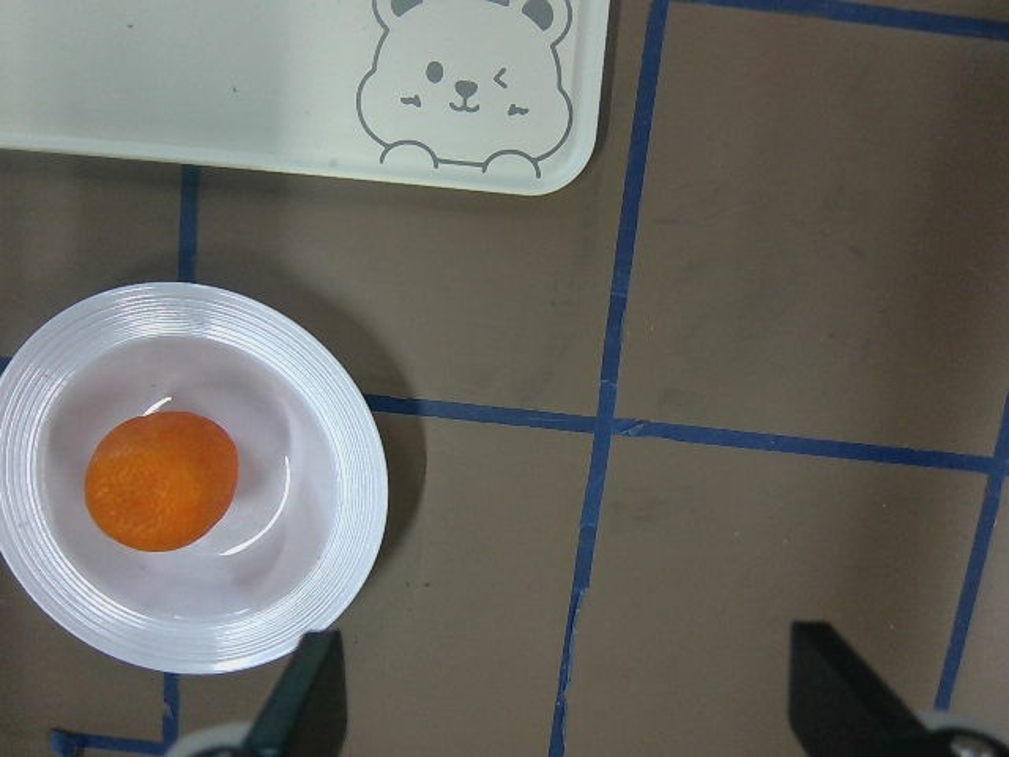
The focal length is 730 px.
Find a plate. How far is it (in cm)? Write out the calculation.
Pixel: (223, 603)
Endpoints: (193, 284), (193, 672)
Size in pixels = 672 - 284 = 388 px
Real size ≈ 22.4 cm
Depth = focal length · real size / size in pixels = 730 · 22.4 / 388 = 42.1 cm
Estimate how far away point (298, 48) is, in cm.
39.0
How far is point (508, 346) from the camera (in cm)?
42.0
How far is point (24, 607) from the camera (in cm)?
45.0
